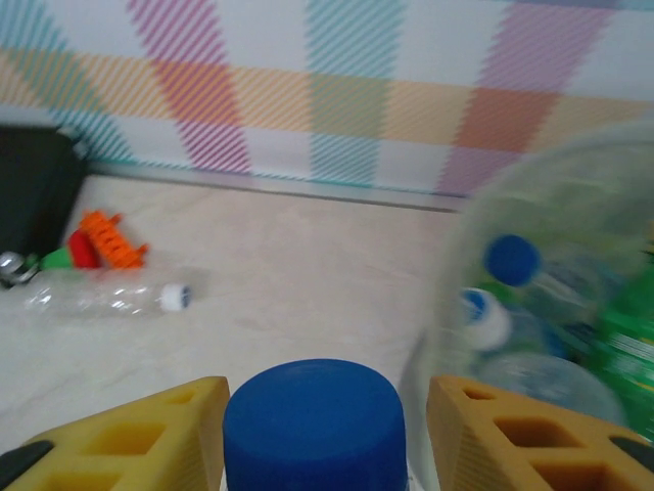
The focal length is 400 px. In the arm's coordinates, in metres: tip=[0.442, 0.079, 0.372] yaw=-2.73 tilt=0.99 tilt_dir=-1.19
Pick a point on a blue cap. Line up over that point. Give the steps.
Blue cap: at (317, 425)
Spot straight below the gripper: (328, 398)
Gap right in the picture ≈ -0.003 m
Gap up in the picture ≈ -0.009 m
Picture right, in the arm's axes = (cos(yaw), sin(yaw)) = (cos(-2.73), sin(-2.73)) = (-0.916, -0.400)
Picture up, in the arm's axes = (-sin(yaw), cos(yaw)) = (0.400, -0.916)
Move = gap right × picture right + gap up × picture up = -0.003 × (-0.916, -0.400) + (-0.009) × (0.400, -0.916) = (-0.001, 0.009) m
New position = tip + move = (0.442, 0.079) + (-0.001, 0.009) = (0.441, 0.088) m
Length of the move = √((-0.001)² + 0.009²) = 0.009 m
Lined up to begin with (within 0.02 m)? 0.009 < 0.02, so yes
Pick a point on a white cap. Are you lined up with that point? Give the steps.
White cap: at (486, 327)
Spot straight below the gripper: (328, 398)
Gap right in the picture ≈ 0.093 m
Gap up in the picture ≈ 0.056 m
Picture right, in the arm's axes = (cos(yaw), sin(yaw)) = (cos(-2.73), sin(-2.73)) = (-0.916, -0.400)
Picture up, in the arm's axes = (-sin(yaw), cos(yaw)) = (0.400, -0.916)
Move = gap right × picture right + gap up × picture up = 0.093 × (-0.916, -0.400) + 0.056 × (0.400, -0.916) = (-0.063, -0.088) m
New position = tip + move = (0.442, 0.079) + (-0.063, -0.088) = (0.379, -0.009) m
Length of the move = √((-0.063)² + (-0.088)²) = 0.108 m
Lined up (within 0.02 m)? 0.108 ≥ 0.02, so no
